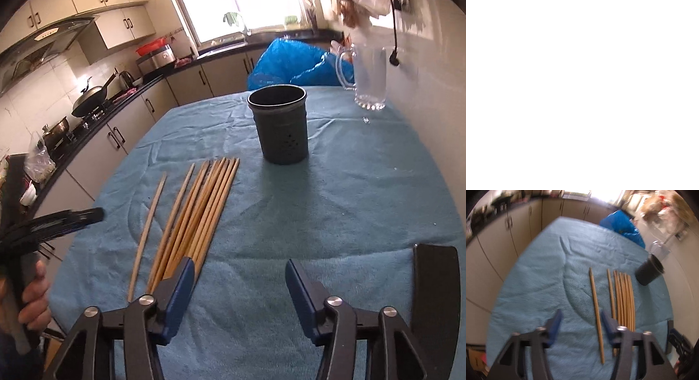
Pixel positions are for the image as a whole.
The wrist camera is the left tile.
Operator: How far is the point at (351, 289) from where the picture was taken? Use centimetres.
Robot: 14.6 cm
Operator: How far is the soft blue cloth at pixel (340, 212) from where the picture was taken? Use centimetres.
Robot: 20.8 cm
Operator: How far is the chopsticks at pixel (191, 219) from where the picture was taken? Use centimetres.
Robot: 26.3 cm
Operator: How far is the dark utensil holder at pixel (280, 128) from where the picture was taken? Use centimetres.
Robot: 24.4 cm
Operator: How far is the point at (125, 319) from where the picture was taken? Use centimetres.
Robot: 5.8 cm
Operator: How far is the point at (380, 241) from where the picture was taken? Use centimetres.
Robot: 16.7 cm
